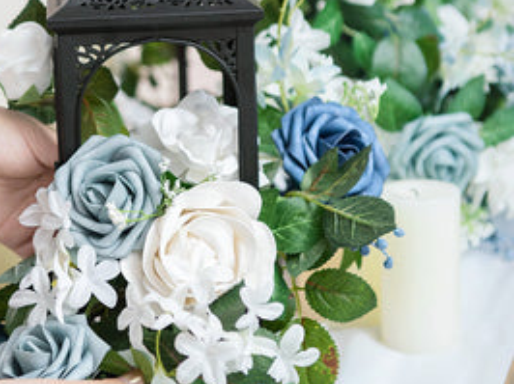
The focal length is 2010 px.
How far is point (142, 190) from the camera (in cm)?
97.0
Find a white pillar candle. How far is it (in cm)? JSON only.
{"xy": [422, 267], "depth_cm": 110.7}
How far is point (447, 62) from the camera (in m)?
1.260
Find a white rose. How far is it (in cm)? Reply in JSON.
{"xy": [203, 249], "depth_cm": 96.0}
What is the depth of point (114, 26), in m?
0.983
